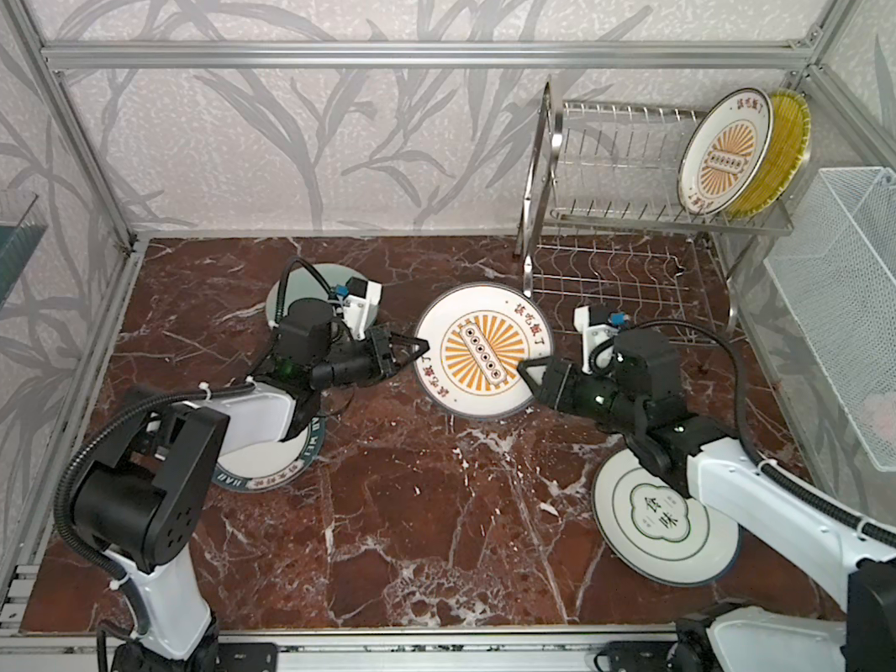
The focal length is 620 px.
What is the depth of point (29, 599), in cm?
81.6
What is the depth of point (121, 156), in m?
1.134
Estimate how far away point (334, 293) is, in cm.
86.7
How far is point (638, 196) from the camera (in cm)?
122.6
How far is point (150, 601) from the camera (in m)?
0.561
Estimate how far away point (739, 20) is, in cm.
95.5
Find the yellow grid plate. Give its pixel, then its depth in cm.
(792, 124), 80.7 cm
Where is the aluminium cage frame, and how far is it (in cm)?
(55, 56), 96.1 cm
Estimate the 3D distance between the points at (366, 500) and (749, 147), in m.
0.713
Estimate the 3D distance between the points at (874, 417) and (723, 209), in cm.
30.9
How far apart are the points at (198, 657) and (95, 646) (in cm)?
14.6
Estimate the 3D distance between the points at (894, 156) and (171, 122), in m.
1.089
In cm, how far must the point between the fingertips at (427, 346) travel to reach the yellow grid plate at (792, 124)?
56.3
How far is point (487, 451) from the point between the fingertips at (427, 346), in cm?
20.1
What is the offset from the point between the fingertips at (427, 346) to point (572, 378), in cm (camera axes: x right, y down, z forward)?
17.4, 2.8, -12.2
